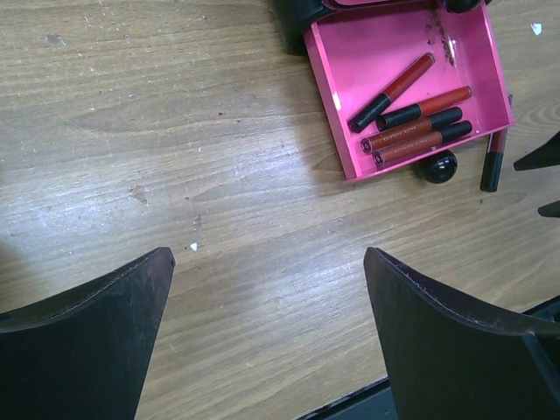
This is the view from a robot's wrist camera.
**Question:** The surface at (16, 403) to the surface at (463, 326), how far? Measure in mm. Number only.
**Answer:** 90

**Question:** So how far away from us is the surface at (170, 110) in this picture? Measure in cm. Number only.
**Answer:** 24.6

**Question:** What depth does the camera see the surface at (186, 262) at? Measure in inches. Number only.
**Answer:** 9.5

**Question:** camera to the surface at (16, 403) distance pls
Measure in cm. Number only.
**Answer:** 6.6

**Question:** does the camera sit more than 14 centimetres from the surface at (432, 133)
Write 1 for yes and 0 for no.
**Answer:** 1

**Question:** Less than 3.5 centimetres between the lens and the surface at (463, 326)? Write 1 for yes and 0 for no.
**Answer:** 0

